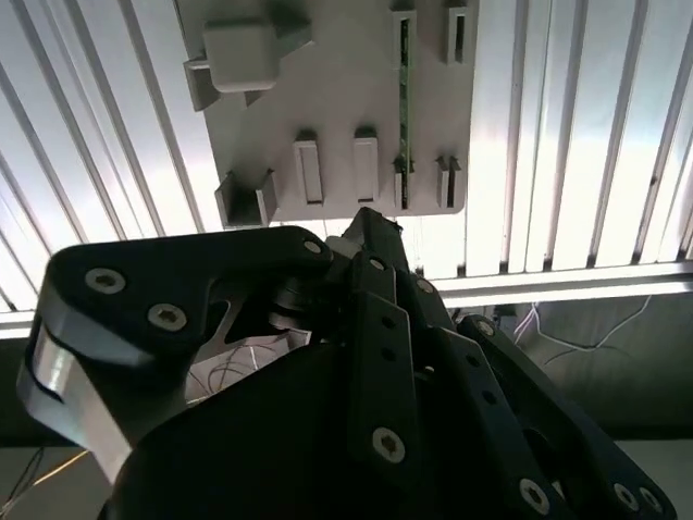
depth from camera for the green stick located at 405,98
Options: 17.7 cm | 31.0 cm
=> 31.0 cm
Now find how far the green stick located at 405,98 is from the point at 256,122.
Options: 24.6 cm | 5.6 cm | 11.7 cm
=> 11.7 cm
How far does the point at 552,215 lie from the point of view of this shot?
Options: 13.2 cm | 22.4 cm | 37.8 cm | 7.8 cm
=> 37.8 cm
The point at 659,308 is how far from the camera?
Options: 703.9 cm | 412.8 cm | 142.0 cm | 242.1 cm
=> 142.0 cm
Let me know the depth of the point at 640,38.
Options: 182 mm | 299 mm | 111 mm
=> 299 mm
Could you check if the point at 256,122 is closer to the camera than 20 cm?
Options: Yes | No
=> No
